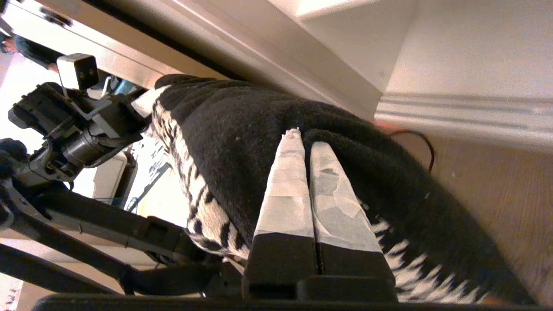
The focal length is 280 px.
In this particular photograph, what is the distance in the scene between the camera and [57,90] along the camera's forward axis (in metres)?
0.40

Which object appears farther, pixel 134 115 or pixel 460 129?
pixel 460 129

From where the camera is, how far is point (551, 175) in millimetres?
642

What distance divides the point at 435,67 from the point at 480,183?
373mm

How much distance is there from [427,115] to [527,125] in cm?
23.8

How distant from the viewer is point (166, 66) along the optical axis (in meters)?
0.68

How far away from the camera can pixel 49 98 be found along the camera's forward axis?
15.79 inches

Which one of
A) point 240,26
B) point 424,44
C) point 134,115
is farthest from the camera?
point 424,44

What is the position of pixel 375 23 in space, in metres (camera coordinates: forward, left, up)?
(0.849, -0.304, 0.406)

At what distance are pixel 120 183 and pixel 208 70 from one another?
10.646 ft

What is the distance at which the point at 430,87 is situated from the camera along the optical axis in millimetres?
852

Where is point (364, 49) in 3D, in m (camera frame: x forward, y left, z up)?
(0.858, -0.273, 0.329)

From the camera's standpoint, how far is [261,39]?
2.247 feet

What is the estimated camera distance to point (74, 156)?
0.43 meters

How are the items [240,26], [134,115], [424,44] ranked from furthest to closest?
1. [424,44]
2. [240,26]
3. [134,115]

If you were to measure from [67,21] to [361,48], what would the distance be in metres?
0.75

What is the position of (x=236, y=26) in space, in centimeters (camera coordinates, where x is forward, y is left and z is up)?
(64.4, 9.5, 30.1)

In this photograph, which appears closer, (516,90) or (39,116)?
(39,116)

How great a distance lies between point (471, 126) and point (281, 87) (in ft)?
1.75

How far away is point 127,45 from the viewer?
62.3 cm

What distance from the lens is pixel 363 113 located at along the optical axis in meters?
0.94

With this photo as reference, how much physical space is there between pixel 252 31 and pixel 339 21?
0.891ft
